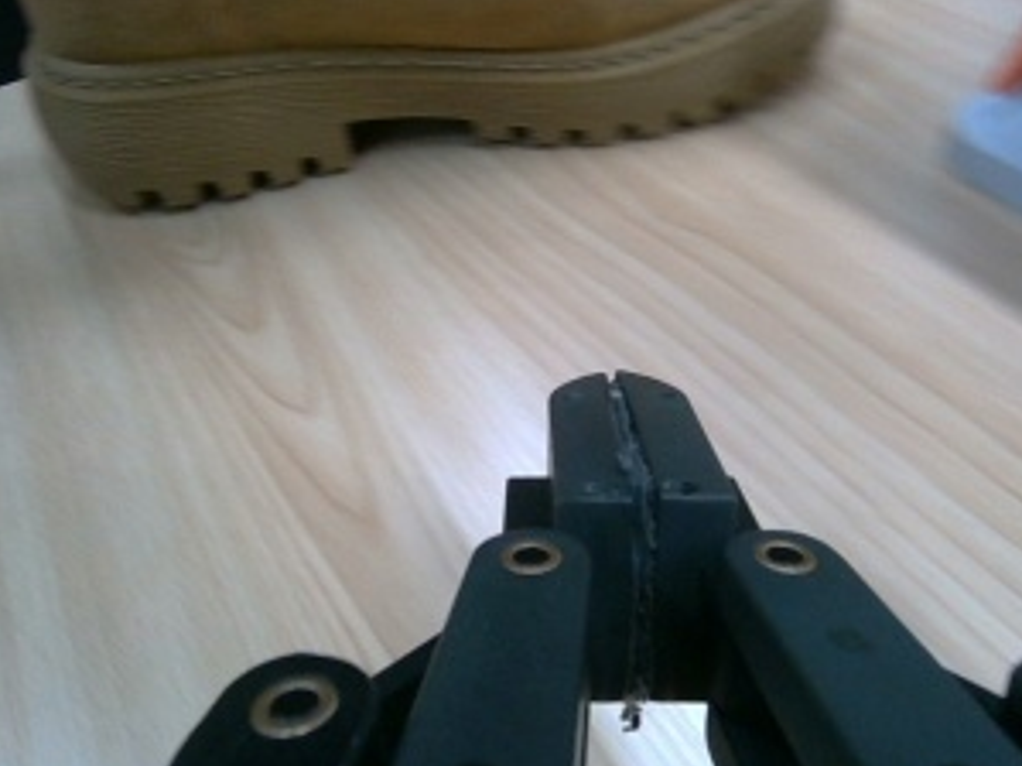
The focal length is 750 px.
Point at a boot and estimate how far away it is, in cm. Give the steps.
Position in the image: (206, 80)
Edges: (35, 95), (760, 95)
Size in pixels = 760 - 35 = 725 px
Physical size: about 23.9 cm
Distance = focal length * physical size / size in pixels = 750 * 23.9 / 725 = 24.7 cm
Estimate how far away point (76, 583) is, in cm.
16.8
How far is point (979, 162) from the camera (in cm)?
23.0
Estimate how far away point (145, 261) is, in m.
0.240
